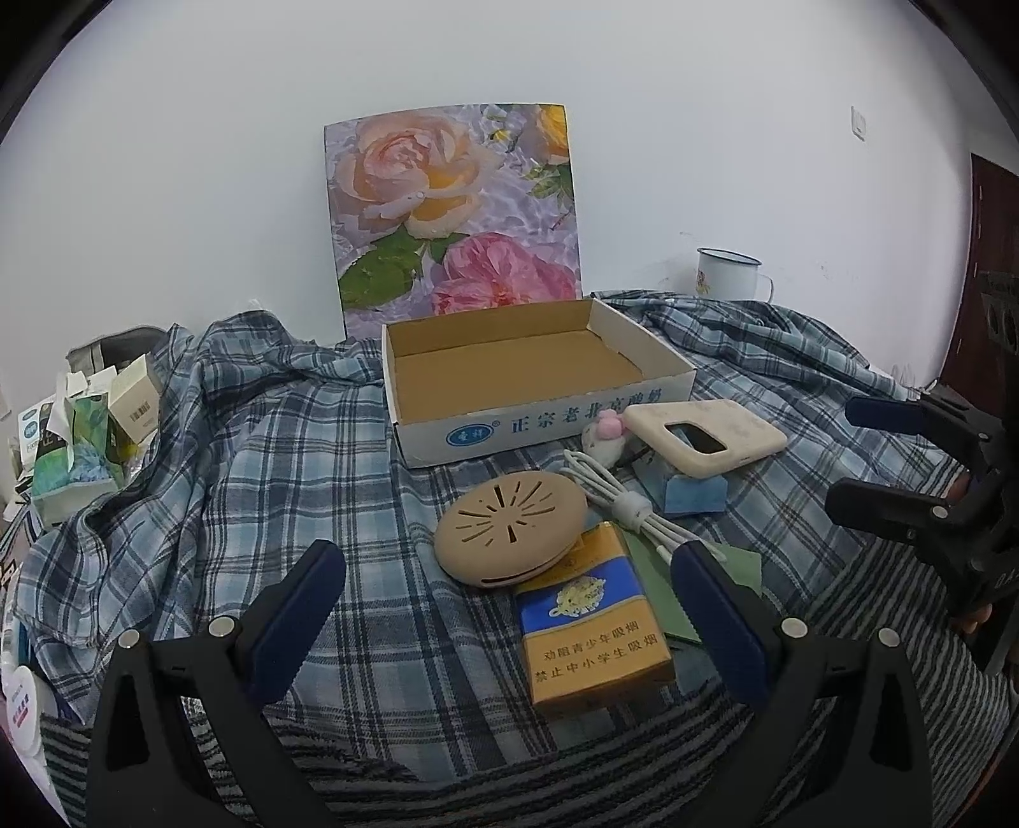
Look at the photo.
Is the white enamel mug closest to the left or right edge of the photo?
right
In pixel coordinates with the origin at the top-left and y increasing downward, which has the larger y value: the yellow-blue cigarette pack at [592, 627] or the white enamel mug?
the yellow-blue cigarette pack
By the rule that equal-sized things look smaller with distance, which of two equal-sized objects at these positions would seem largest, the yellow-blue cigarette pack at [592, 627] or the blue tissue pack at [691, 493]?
the yellow-blue cigarette pack
